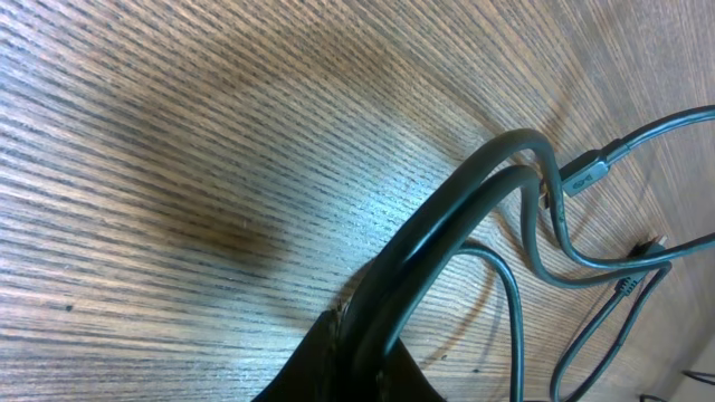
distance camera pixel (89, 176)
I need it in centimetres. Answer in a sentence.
From the viewpoint of this photo, pixel (89, 176) is 7.3 centimetres away.

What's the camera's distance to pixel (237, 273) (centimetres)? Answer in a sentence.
The distance from the camera to pixel (237, 273) is 9.8 centimetres.

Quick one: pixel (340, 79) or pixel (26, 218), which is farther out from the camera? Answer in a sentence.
Out of pixel (26, 218) and pixel (340, 79), the one further from the camera is pixel (340, 79).

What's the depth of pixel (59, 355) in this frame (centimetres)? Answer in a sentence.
The camera is separated from pixel (59, 355) by 8.2 centimetres.

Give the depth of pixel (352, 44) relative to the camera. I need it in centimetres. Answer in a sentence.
The camera's distance to pixel (352, 44) comes out to 9.2 centimetres.

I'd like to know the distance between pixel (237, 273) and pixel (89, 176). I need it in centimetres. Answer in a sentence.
Measured point to point, pixel (237, 273) and pixel (89, 176) are 4.1 centimetres apart.

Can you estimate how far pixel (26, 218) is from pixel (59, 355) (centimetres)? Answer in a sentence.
Going straight from pixel (59, 355) to pixel (26, 218) covers 3.4 centimetres.

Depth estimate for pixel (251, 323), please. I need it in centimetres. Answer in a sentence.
Judging by eye, pixel (251, 323) is 10.7 centimetres from the camera.

